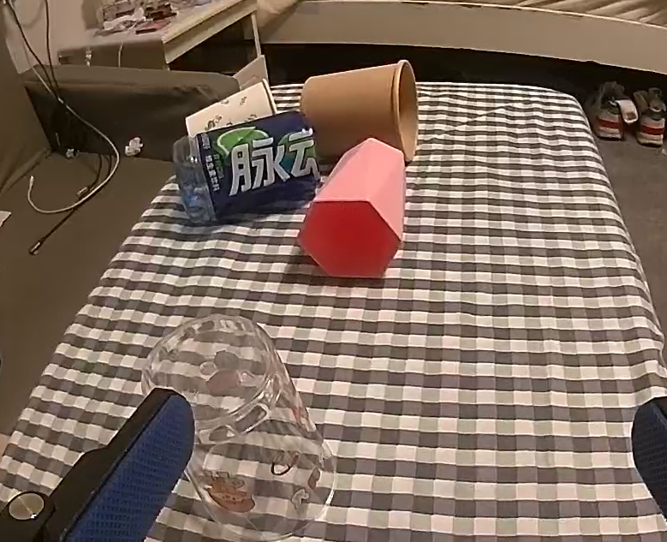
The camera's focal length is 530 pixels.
[INFO] more distant of the spot at pixel (226, 130) / the spot at pixel (624, 36): the spot at pixel (624, 36)
[INFO] the spot at pixel (164, 422) range from camera: 10.2 cm
[INFO] depth order the spot at pixel (382, 460) vs the spot at pixel (448, 262) - farther: the spot at pixel (448, 262)
[INFO] the spot at pixel (250, 381) depth: 19.3 cm
